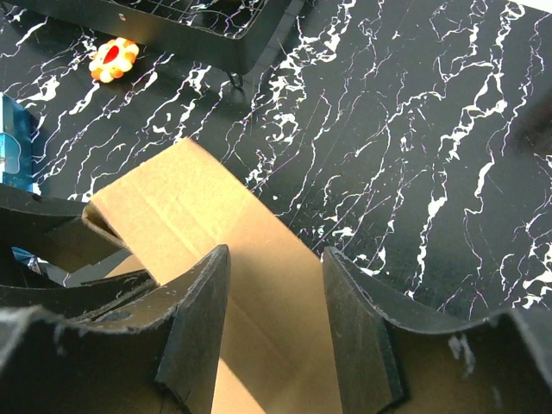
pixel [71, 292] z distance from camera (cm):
15.4
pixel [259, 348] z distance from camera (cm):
13.7
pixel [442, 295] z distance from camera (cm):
31.8
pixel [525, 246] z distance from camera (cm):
33.4
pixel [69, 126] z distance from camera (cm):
39.7
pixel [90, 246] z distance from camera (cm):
20.6
